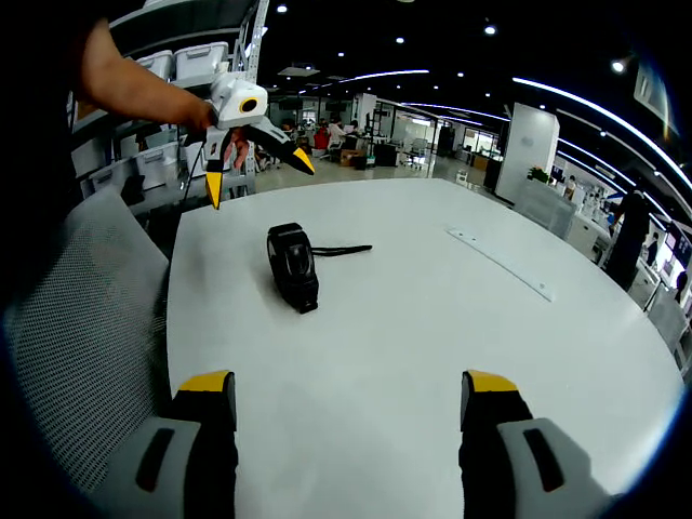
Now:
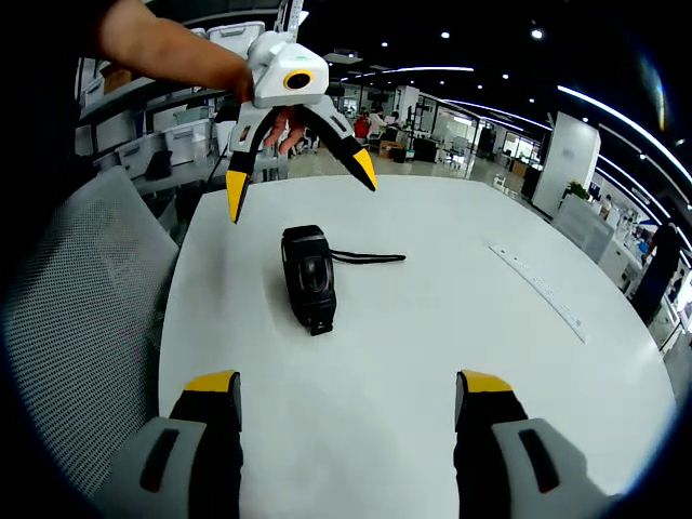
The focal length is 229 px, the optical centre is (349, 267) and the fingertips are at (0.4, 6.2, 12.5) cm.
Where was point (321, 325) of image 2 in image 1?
[308, 303]
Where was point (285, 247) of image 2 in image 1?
[272, 241]
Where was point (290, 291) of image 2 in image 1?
[277, 282]
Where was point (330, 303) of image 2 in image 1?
[313, 283]
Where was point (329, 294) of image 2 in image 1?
[312, 276]
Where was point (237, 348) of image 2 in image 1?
[234, 339]
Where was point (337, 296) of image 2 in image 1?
[319, 280]
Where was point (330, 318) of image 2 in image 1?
[315, 296]
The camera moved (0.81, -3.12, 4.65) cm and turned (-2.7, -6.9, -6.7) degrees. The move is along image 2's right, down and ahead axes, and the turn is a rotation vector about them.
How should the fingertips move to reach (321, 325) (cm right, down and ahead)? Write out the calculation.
In image 1: (308, 303)
Lens distortion: small
With the camera's turn undone = (308, 303) rotated by (2.7, 6.9, 6.7) degrees = (333, 288)
Disparity in y = 288 - 325 = -37 px
Pixels from centre = 288 - 267 = 21 px
Depth = (focal length × move down - pixels from centre × move ahead) / disparity = (229 × (-3.12) - 21 × 4.65) / (-37) = (-714.48 - 97.65) / (-37) = -812.13 / (-37) = 21.9 cm
Right of the camera ≈ -2.7 cm
Down from the camera ≈ 5.7 cm
From the fingertips = (right, down, depth) - fingertips = (-2.7, 5.7, 21.9) - (0.4, 6.2, 12.5) = (-3.1, -0.5, 9.4) cm
Would the fingertips close on that exact spot? no
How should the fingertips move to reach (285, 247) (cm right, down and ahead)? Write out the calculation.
In image 1: (272, 241)
Lens distortion: small
With the camera's turn undone = (272, 241) rotated by (2.7, 6.9, 6.7) degrees = (305, 224)
Disparity in y = 224 - 247 = -23 px
Pixels from centre = 224 - 267 = -43 px
Depth = (focal length × move down - pixels from centre × move ahead) / disparity = (229 × (-3.12) - (-43) × 4.65) / (-23) = (-714.48 - (-199.95)) / (-23) = -514.53 / (-23) = 22.4 cm
Right of the camera = (x - centre x) × depth / focal length = (285 - 349) × 22.4 / 229 = -6.3 cm
Down from the camera = (y - centre y) × depth / focal length = (247 - 267) × 22.4 / 229 = -2.0 cm
From the fingertips = (right, down, depth) - fingertips = (-6.3, -2.0, 22.4) - (0.4, 6.2, 12.5) = (-6.7, -8.2, 9.9) cm
Would the fingertips close on that exact spot? no
